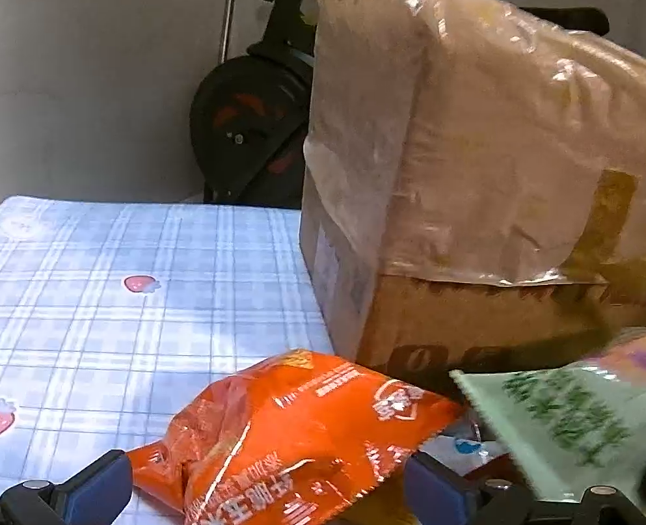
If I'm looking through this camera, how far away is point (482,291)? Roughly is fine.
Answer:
~24 cm
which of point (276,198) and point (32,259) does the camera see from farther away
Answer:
Point (276,198)
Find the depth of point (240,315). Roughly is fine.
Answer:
~34 cm
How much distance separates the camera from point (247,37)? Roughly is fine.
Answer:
~145 cm
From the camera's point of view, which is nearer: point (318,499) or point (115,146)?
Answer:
Point (318,499)
